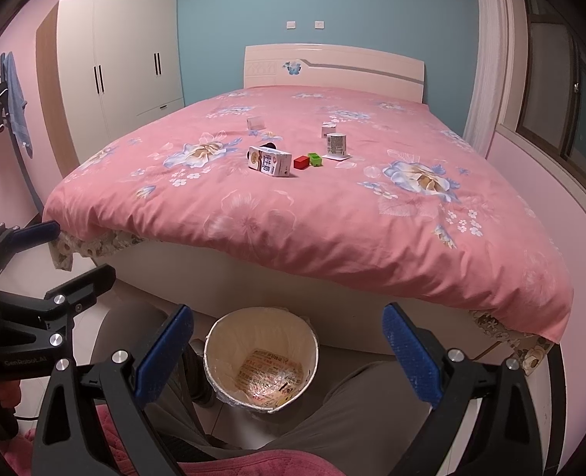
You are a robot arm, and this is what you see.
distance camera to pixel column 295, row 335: 0.557 metres
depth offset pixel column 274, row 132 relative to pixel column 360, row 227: 0.384 metres
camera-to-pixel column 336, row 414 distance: 0.243 metres
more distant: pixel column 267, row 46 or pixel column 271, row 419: Pixel column 267, row 46
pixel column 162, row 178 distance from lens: 0.491 metres
